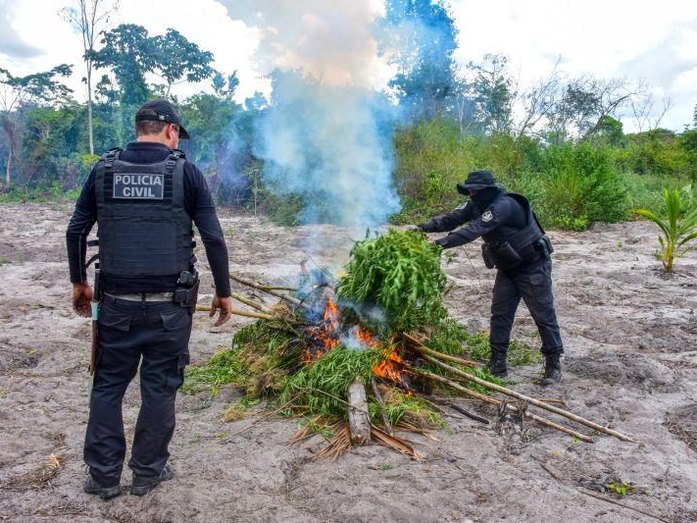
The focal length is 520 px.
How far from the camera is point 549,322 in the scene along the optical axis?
488 cm

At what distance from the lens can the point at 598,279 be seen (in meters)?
9.30

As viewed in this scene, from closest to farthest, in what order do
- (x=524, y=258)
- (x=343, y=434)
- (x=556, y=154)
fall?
1. (x=343, y=434)
2. (x=524, y=258)
3. (x=556, y=154)

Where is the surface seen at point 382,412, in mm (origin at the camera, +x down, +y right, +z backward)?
(1070, 244, -3717)

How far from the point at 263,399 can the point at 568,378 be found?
2.95m

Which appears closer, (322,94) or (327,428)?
(327,428)

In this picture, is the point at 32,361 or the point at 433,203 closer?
the point at 32,361

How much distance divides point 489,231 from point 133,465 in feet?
10.9

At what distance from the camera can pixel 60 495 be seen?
2.96 metres

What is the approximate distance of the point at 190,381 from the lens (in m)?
4.80

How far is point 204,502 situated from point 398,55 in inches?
292

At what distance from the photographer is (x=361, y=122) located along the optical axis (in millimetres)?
7556

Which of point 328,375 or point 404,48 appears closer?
point 328,375

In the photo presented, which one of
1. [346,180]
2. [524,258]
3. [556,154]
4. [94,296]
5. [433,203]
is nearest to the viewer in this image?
[94,296]

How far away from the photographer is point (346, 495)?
296 centimetres

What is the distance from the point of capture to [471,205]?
204 inches

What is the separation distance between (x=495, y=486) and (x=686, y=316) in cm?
535

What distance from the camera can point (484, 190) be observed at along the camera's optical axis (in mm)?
4993

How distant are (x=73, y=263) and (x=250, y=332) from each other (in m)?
2.16

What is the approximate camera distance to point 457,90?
60.6 feet

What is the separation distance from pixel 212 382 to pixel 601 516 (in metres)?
3.25

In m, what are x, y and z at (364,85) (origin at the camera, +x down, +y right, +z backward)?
(-2.44, 0.22, -7.29)

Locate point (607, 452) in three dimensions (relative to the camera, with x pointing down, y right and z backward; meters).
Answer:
(1.33, 1.80, -3.61)
